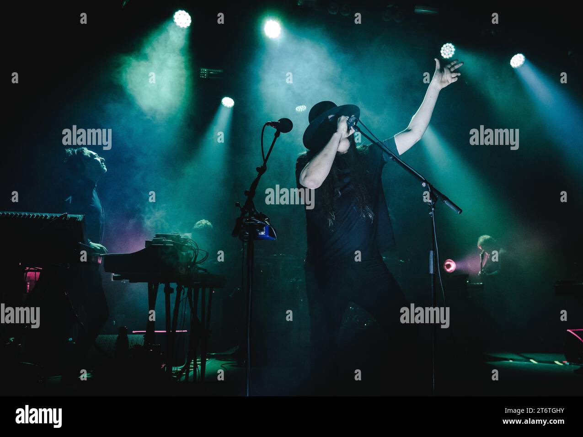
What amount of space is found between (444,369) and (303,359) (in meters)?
1.86

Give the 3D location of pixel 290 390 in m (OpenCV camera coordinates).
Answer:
(-0.01, 1.55, 3.50)

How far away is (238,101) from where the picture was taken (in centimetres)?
876

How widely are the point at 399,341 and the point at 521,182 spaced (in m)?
8.38

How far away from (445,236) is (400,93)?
11.6ft

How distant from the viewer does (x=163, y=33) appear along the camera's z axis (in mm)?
7224

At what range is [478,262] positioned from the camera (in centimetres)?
913

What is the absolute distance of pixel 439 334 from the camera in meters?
5.97

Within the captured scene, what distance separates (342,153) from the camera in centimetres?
262

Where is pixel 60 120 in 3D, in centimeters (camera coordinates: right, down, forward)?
(-414, -176, 696)

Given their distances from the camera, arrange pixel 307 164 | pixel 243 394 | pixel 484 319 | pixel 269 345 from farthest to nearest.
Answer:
pixel 484 319, pixel 269 345, pixel 243 394, pixel 307 164

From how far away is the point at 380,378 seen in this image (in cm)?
422

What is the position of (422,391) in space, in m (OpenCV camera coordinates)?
(1.01, 1.33, 3.01)

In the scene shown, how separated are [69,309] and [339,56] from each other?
6574 mm

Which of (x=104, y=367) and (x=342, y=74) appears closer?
(x=104, y=367)

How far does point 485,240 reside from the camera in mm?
7907

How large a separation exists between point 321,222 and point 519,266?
8083 mm

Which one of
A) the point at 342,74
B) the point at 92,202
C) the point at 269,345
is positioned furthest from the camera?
the point at 342,74

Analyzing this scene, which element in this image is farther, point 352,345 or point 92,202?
point 352,345

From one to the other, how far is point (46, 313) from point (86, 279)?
0.95 metres

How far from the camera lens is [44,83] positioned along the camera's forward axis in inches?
265

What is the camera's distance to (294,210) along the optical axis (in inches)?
371

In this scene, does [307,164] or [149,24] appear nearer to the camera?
[307,164]
